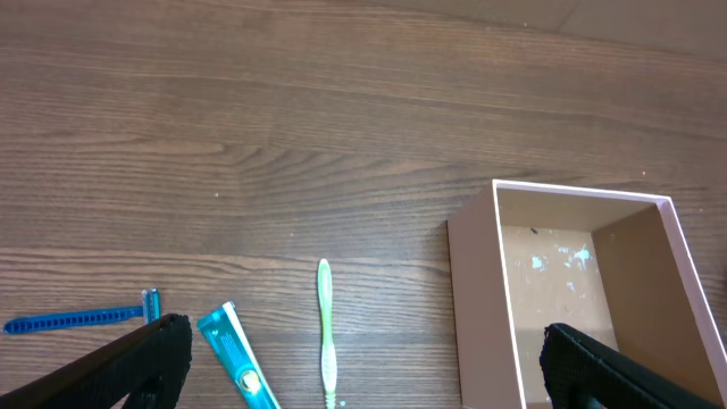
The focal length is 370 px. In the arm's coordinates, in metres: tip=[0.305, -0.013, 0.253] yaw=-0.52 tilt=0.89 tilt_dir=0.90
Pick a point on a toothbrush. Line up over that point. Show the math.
Toothbrush: pixel (329, 368)
Spot straight below the gripper: (306, 358)
Error right in the picture ≈ 0.021 m
Error up in the picture ≈ -0.008 m
Picture right, in the arm's axes = (cos(yaw), sin(yaw)) = (cos(-0.52), sin(-0.52)) = (0.868, -0.497)
Picture up, in the arm's axes = (-sin(yaw), cos(yaw)) = (0.497, 0.868)
Move = error right × picture right + error up × picture up = 0.021 × (0.868, -0.497) + (-0.008) × (0.497, 0.868) = (0.014, -0.017) m
Target = tip + move = (0.305, -0.013) + (0.014, -0.017) = (0.319, -0.030) m
Length of the move = √(0.014² + (-0.017)²) = 0.022 m
Already lined up (within 0.02 m)? 0.022 ≥ 0.02, so no
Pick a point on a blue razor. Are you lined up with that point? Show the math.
Blue razor: pixel (107, 316)
Spot straight below the gripper: (306, 358)
Error right in the picture ≈ -0.171 m
Error up in the picture ≈ 0.030 m
Picture right, in the arm's axes = (cos(yaw), sin(yaw)) = (cos(-0.52), sin(-0.52)) = (0.868, -0.497)
Picture up, in the arm's axes = (-sin(yaw), cos(yaw)) = (0.497, 0.868)
Move = error right × picture right + error up × picture up = -0.171 × (0.868, -0.497) + 0.030 × (0.497, 0.868) = (-0.134, 0.111) m
Target = tip + move = (0.305, -0.013) + (-0.134, 0.111) = (0.171, 0.098) m
Length of the move = √((-0.134)² + 0.111²) = 0.174 m
Lined up (within 0.02 m)? 0.174 ≥ 0.02, so no
